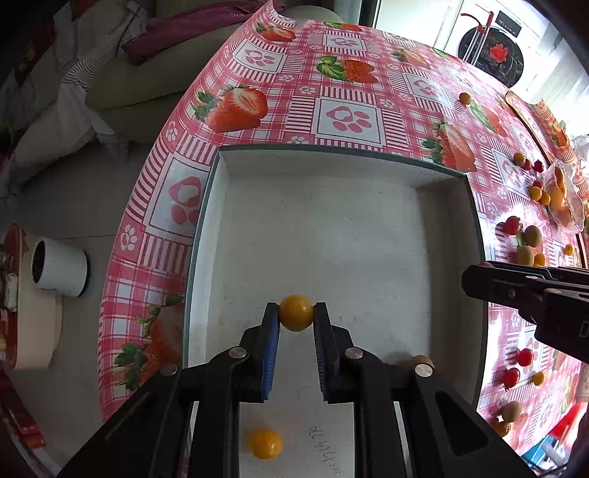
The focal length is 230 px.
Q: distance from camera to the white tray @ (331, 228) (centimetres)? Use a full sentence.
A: The z-distance from the camera to the white tray @ (331, 228) is 17.0cm.
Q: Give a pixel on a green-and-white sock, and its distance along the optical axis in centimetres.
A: I'd need a view that shows the green-and-white sock, and this one doesn't.
